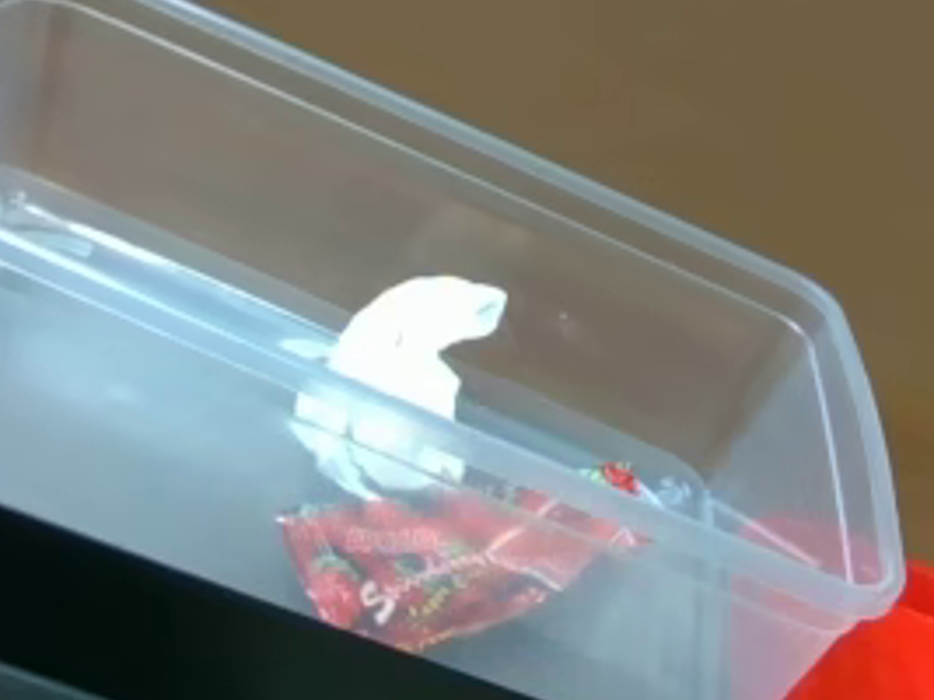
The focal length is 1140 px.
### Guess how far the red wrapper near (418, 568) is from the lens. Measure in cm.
27.6 centimeters or so.

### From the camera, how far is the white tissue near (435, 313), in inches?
15.0 inches from the camera.

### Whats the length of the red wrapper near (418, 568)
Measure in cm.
My estimate is 7.3 centimeters.

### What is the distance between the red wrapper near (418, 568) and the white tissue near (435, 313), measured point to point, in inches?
Around 4.8 inches.

